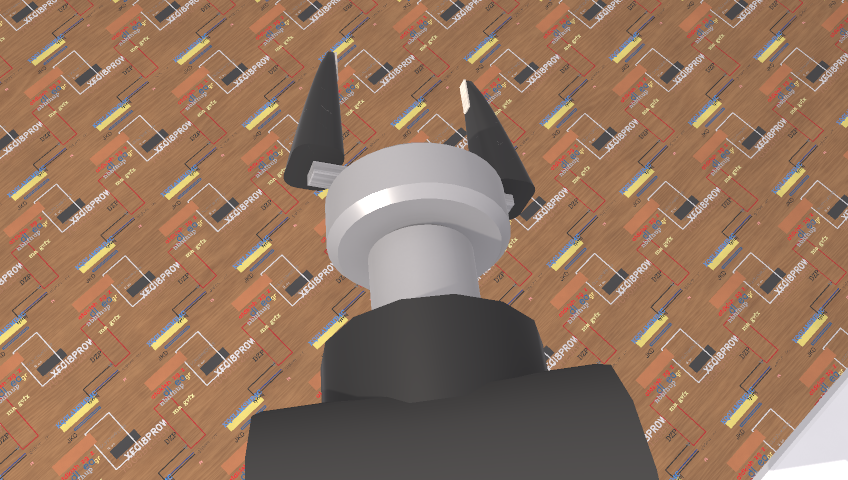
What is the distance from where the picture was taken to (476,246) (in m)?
0.38

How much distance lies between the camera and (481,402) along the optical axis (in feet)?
0.94

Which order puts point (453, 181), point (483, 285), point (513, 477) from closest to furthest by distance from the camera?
point (513, 477)
point (453, 181)
point (483, 285)

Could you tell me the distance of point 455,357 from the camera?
301 mm

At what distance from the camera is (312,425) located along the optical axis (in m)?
0.29

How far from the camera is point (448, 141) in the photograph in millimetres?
1479

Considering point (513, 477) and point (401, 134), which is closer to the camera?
point (513, 477)

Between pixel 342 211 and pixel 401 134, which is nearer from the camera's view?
pixel 342 211

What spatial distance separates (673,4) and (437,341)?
1.38 meters

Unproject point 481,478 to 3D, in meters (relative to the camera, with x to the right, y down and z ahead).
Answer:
(0.016, 0.065, 0.264)

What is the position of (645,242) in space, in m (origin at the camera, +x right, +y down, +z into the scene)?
(0.325, 0.004, 1.424)

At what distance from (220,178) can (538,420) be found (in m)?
1.24

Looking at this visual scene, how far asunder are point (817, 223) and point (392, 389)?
128.4 cm

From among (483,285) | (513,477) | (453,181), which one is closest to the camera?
(513,477)

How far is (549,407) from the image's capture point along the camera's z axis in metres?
0.28

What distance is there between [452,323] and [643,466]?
0.08 metres

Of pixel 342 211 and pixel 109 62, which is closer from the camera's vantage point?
pixel 342 211

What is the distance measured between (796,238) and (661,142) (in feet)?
0.80

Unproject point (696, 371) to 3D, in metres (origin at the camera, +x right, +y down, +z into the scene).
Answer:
(0.382, 0.184, 1.359)

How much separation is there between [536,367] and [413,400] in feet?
0.16

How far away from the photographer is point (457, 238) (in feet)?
1.18

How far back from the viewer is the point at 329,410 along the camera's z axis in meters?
0.29

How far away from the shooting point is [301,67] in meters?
1.52
